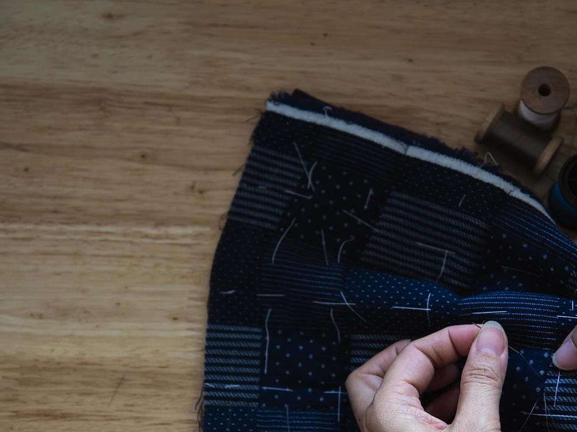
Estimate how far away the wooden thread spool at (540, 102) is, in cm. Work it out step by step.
Edge pixels: (543, 65), (543, 130)
True size ≈ 3.6 cm
Size in pixels = 130 - 65 = 65 px
Focal length ≈ 1210 px
Distance = focal length · true size / size in pixels = 1210 · 3.6 / 65 = 67.0 cm
